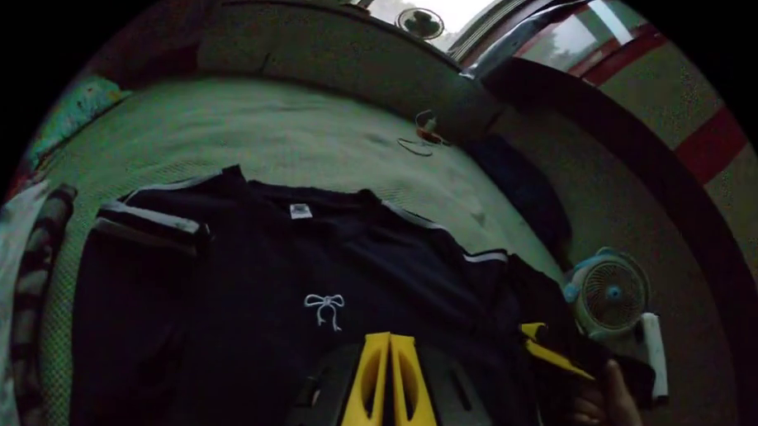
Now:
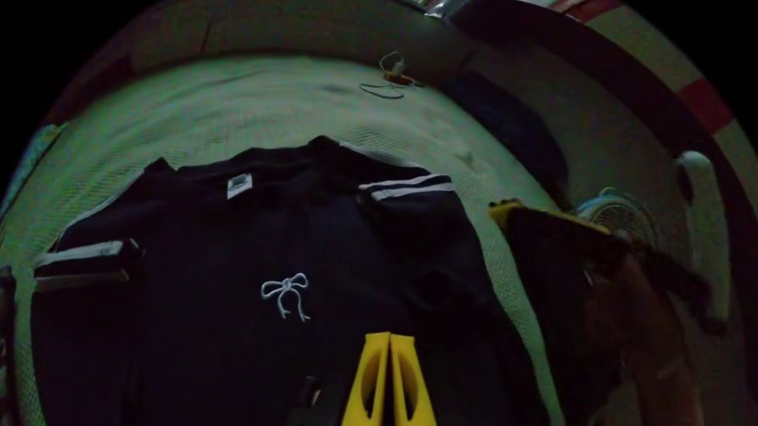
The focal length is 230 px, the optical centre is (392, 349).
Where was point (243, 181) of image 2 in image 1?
[302, 209]
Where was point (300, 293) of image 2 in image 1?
[337, 310]
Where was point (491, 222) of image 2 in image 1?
hidden
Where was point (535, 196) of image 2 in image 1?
[537, 255]
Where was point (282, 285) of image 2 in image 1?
[323, 300]
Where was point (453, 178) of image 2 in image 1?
[466, 236]
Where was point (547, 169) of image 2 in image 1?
[552, 232]
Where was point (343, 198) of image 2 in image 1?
[381, 246]
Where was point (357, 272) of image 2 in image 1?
[383, 302]
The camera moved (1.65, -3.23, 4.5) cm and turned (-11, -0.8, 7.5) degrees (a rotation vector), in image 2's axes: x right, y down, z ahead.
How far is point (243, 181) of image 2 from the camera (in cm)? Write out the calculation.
In image 1: (302, 209)
Lens distortion: too large to triangulate
Depth ≈ 17.2 cm
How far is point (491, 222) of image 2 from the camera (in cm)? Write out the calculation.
In image 1: hidden, so can't triangulate
Depth ≈ 36.2 cm
